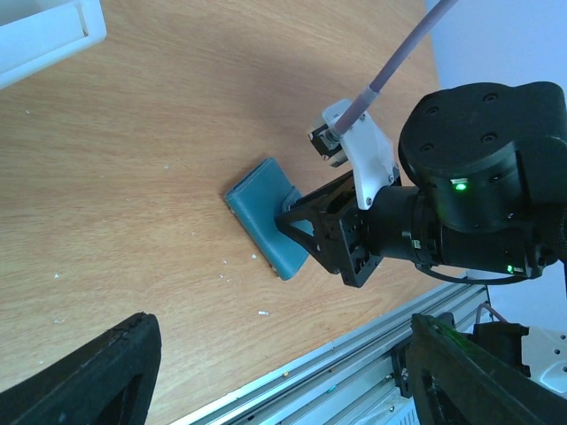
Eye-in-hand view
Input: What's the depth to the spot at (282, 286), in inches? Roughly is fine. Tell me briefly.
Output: The spot at (282, 286) lies at roughly 14 in from the camera.
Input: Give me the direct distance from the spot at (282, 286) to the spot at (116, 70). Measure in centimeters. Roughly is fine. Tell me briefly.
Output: Straight-line distance, the spot at (282, 286) to the spot at (116, 70): 25 cm.
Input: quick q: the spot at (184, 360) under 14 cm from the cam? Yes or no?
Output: no
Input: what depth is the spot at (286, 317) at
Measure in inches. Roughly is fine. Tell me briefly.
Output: Seen from the camera, the spot at (286, 317) lies at a depth of 14 in.
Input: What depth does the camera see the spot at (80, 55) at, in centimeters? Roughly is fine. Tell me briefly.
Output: Along the camera's viewing axis, the spot at (80, 55) is 26 cm out.
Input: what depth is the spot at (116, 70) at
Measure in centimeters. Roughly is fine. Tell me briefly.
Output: From the viewpoint of this photo, the spot at (116, 70) is 27 cm away.
